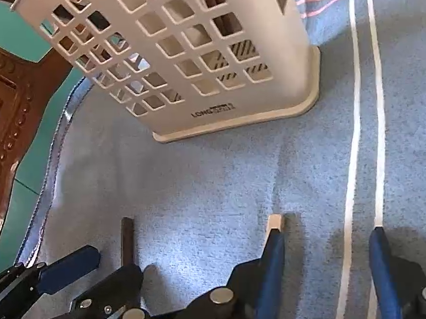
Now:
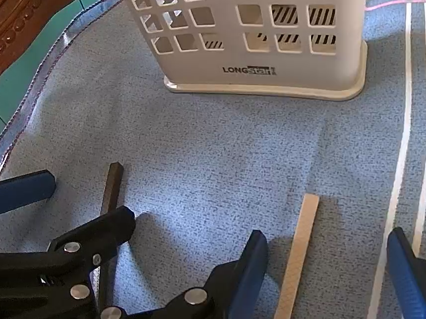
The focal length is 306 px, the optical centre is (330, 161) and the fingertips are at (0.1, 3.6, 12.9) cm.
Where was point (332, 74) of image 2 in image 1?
[279, 94]
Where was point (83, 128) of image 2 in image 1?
[97, 191]
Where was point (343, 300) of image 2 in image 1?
[313, 305]
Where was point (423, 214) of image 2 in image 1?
[381, 210]
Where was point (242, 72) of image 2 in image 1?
[208, 113]
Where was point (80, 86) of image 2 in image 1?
[87, 155]
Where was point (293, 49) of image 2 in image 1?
[237, 84]
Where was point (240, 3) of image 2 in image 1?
[176, 61]
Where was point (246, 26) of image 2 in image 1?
[190, 78]
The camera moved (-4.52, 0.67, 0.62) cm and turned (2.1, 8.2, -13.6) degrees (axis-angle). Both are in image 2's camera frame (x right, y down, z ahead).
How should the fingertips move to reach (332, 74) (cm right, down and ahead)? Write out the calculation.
Same point in image 1: (279, 94)
Lens distortion: small
Corrected for the turn = (279, 94) rotated by (-2.1, -8.2, 13.6) degrees = (250, 88)
Shift in x = 250 − 332 = -82 px
Pixels from centre = 250 − 330 = -80 px
Depth = (focal length × move right − pixels from centre × move ahead) ÷ shift = (306 × (-4.52) − (-80) × 0.62) ÷ (-82) = (-1383.12 − (-49.6)) ÷ (-82) = -1333.52 ÷ (-82) = 16.3 cm
Right of the camera ≈ 0.1 cm
Down from the camera ≈ -4.8 cm
Offset = (right, down, depth) − fingertips = (0.1, -4.8, 16.3) − (0.1, 3.6, 12.9) = (0.0, -8.4, 3.4) cm
Between the fingers? no
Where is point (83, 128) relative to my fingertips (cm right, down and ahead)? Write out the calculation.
Same point in image 1: (97, 191)
Lens distortion: too large to triangulate
Depth by eye ≈ 16.1 cm
Right of the camera ≈ -17.3 cm
Down from the camera ≈ -2.3 cm
Offset = (right, down, depth) − fingertips = (-17.3, -2.3, 16.1) − (0.1, 3.6, 12.9) = (-17.4, -5.9, 3.2) cm
Between the fingers? no
